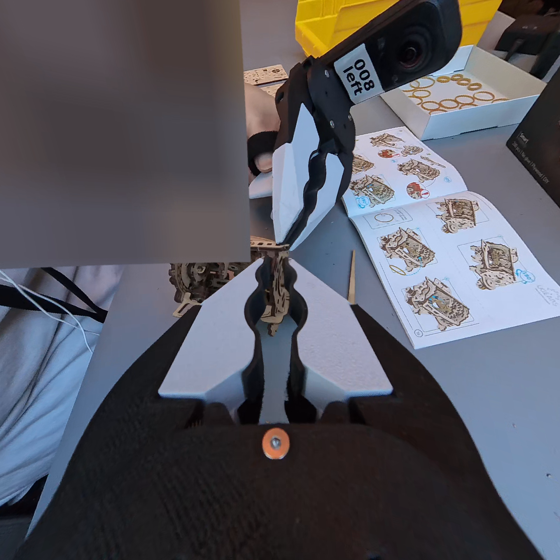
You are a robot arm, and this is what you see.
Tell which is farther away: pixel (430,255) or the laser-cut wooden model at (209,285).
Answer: pixel (430,255)
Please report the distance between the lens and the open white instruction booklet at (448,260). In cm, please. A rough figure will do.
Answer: 22
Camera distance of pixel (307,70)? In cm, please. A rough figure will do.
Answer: 18
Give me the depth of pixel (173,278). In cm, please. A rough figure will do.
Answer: 16
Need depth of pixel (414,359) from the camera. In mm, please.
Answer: 73
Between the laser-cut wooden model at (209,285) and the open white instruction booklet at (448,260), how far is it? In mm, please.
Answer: 219
